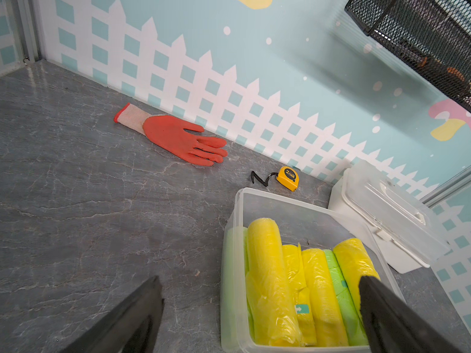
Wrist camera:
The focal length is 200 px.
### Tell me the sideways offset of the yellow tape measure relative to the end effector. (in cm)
right by 7.4 cm

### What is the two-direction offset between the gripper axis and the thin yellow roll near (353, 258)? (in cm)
right by 16.3 cm / down by 18.8 cm

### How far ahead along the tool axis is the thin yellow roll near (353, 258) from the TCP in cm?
approximately 18.8 cm

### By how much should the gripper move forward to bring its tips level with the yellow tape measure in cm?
approximately 40.2 cm

